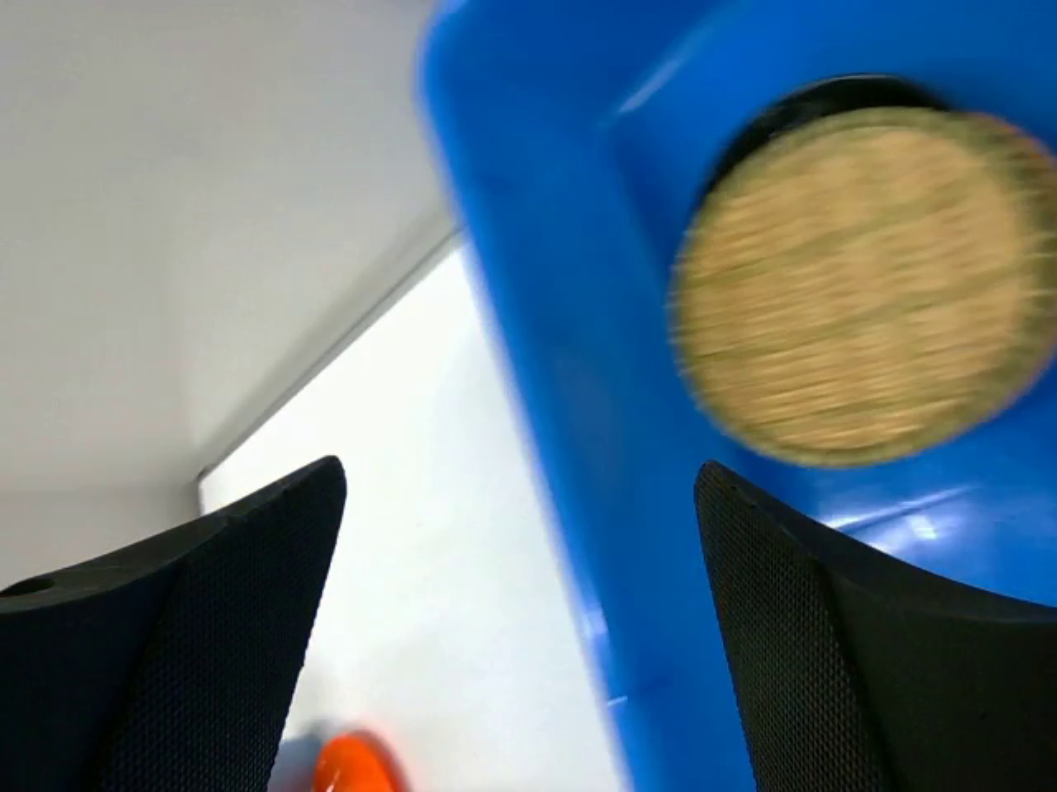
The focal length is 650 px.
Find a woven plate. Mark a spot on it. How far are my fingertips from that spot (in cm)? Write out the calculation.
Where the fingertips would meet: at (517, 474), depth ≈ 14.9 cm
Woven plate: at (864, 284), depth ≈ 32.6 cm
Ahead = object depth − fingertip depth = 32.6 − 14.9 = 17.7 cm
Right of the fingertips ≈ 16.9 cm
Down from the fingertips ≈ -7.3 cm
Distance = √(ahead² + right² + down²) = √(17.7² + 16.9² + (-7.3)²) = 25.5 cm
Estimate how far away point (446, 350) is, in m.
0.587
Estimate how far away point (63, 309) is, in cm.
52.8
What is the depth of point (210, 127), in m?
0.412
